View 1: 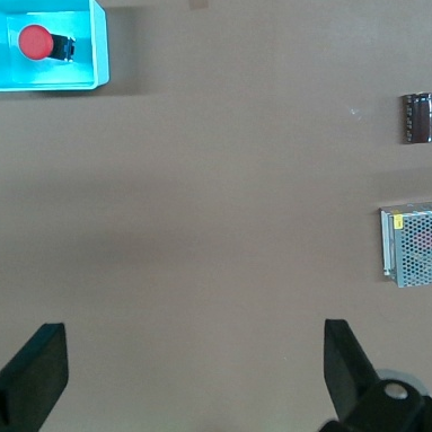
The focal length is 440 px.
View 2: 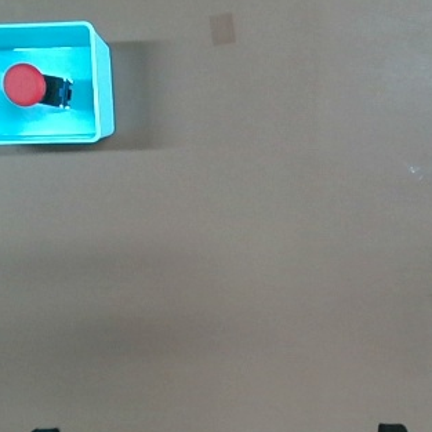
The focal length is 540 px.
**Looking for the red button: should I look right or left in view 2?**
left

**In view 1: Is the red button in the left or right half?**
left

